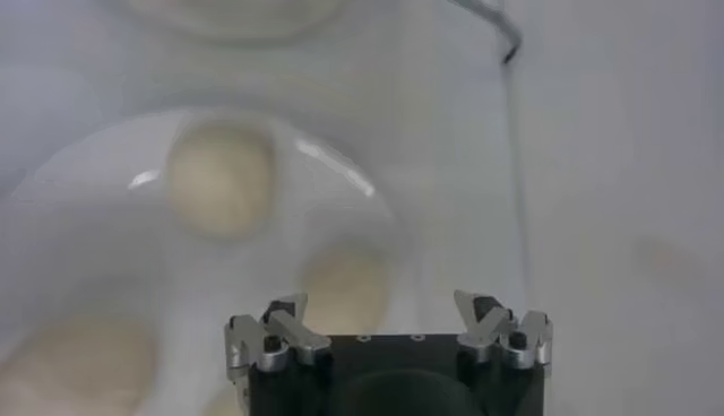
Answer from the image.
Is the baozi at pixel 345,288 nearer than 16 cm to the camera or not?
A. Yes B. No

B

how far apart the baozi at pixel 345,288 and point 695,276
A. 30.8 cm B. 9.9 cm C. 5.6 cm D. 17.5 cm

A

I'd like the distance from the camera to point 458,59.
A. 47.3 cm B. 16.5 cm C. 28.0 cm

A

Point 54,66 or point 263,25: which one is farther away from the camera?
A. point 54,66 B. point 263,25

B

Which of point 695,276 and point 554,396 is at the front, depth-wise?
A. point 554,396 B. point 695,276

B

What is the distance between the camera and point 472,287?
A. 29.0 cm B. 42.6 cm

B

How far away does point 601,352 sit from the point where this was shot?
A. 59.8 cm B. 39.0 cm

B

